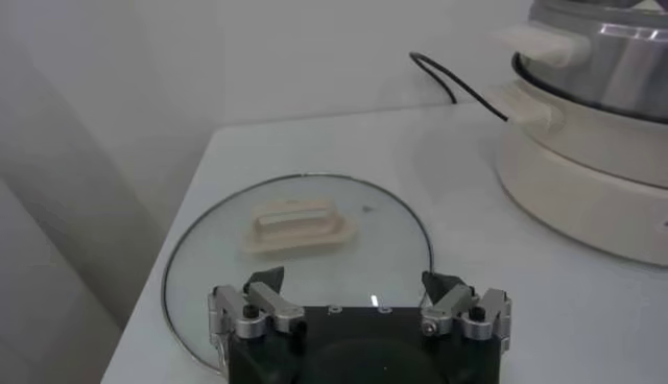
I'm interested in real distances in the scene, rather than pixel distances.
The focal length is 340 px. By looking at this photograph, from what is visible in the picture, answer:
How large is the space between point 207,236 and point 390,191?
0.23m

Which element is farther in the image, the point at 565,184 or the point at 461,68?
the point at 461,68

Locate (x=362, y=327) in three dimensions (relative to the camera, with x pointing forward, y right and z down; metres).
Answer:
(0.151, 0.012, 0.059)

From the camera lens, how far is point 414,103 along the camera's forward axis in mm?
646

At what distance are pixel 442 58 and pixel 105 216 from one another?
72.1 cm

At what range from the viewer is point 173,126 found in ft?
2.00

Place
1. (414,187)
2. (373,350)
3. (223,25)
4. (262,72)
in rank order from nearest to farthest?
(373,350)
(414,187)
(223,25)
(262,72)

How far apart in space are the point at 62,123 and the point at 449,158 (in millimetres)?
640

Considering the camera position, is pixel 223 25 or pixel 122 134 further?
pixel 122 134

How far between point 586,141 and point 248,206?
1.195ft

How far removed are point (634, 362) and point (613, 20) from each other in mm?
265

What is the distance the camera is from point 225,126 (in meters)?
0.62

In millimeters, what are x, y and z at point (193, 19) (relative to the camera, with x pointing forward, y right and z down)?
(517, -216, -264)

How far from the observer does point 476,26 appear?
1.880ft

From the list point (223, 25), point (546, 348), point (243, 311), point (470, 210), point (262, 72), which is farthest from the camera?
point (262, 72)

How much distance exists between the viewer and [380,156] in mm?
520

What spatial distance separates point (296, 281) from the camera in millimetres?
339

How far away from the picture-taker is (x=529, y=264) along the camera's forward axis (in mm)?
344

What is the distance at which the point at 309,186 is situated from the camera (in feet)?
1.50

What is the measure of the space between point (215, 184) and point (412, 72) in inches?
15.27

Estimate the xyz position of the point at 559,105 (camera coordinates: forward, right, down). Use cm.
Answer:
(31.3, 20.6, -8.1)

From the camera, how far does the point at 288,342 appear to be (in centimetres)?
14.4

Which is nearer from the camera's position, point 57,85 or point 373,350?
point 373,350
